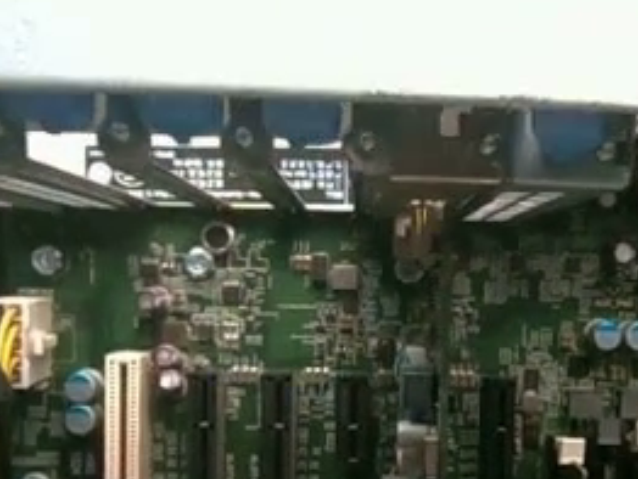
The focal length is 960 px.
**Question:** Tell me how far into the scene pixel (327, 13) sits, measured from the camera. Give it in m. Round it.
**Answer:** It's 0.12 m away.

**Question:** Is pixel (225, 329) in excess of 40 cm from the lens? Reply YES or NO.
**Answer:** NO.

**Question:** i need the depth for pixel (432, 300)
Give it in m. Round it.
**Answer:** Looks like 0.27 m.

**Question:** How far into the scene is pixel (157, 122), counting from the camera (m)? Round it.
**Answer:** Maybe 0.16 m.

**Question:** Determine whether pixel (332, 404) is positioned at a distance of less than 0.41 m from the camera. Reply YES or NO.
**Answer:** YES.

